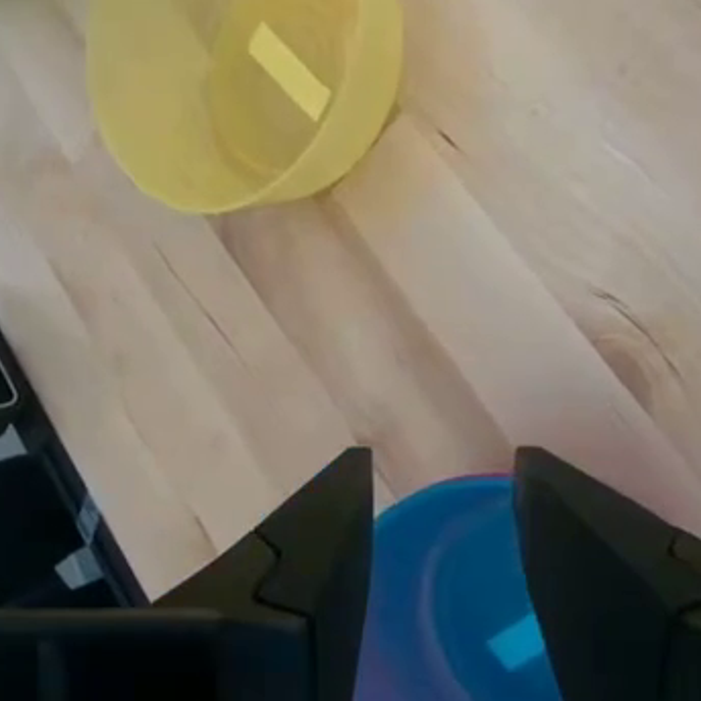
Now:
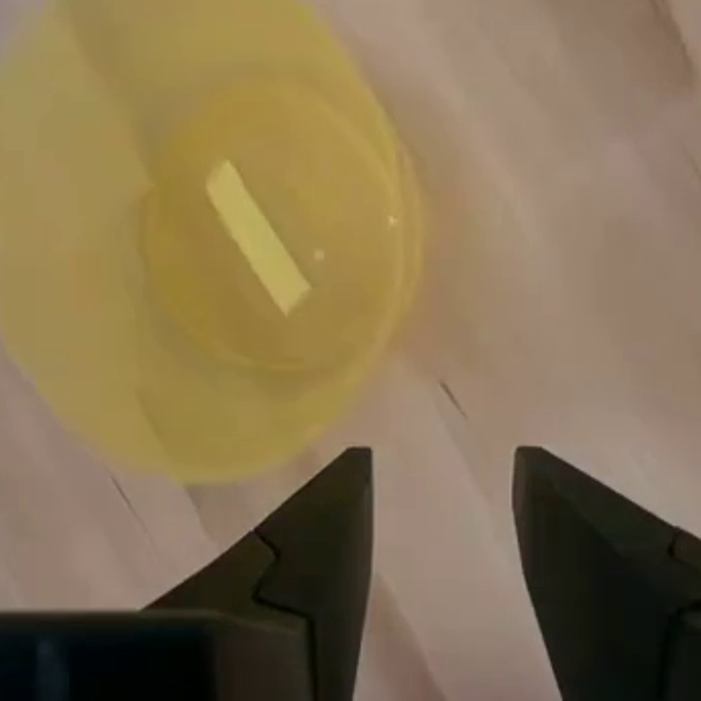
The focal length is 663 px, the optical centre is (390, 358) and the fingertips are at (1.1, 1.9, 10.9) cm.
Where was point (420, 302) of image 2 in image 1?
[410, 70]
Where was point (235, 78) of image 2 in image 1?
out of view
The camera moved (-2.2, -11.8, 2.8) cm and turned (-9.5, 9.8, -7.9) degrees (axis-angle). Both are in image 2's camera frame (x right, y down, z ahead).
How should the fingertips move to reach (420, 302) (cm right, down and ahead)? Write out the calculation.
In image 1: (410, 70)
Lens distortion: small
Without the rotation = (410, 70) rotated by (9.5, -9.8, 7.9) degrees = (344, -76)
Disparity in y = -76 − 302 = -378 px
Pixels from centre = -76 − 358 = -434 px
Depth = (focal length × move down − pixels from centre × move ahead) ÷ disparity = (663 × (-11.8) − (-434) × 2.8) ÷ (-378) = (-7823.4 − (-1215.2)) ÷ (-378) = -6608.2 ÷ (-378) = 17.5 cm
Right of the camera = (x − centre x) × depth ÷ focal length = (420 − 390) × 17.5 ÷ 663 = 0.8 cm
Down from the camera = (y − centre y) × depth ÷ focal length = (302 − 358) × 17.5 ÷ 663 = -1.5 cm
Offset = (right, down, depth) − fingertips = (0.8, -1.5, 17.5) − (1.1, 1.9, 10.9) = (-0.3, -3.4, 6.6) cm
Between the fingers? no
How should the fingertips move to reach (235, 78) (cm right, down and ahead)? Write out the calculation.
In image 1: out of view, so can't triangulate
Depth by eye ≈ 18.3 cm
Right of the camera = (x − centre x) × depth ÷ focal length = (235 − 390) × 18.3 ÷ 663 = -4.3 cm
Down from the camera = (y − centre y) × depth ÷ focal length = (78 − 358) × 18.3 ÷ 663 = -7.7 cm
Offset = (right, down, depth) − fingertips = (-4.3, -7.7, 18.3) − (1.1, 1.9, 10.9) = (-5.4, -9.6, 7.4) cm
Between the fingers? no
